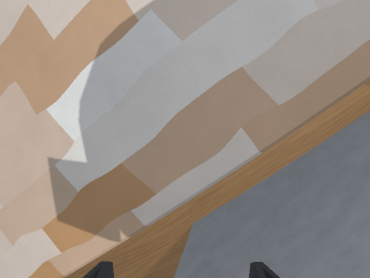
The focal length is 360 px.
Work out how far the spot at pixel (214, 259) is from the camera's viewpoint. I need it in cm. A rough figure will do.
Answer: 85
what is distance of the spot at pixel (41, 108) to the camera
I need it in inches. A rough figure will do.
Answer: 6
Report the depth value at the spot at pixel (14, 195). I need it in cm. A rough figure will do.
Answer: 18
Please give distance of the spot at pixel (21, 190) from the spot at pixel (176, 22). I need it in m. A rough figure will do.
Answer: 0.12
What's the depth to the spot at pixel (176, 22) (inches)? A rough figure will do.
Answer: 5
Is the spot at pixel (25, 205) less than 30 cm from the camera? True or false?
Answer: True
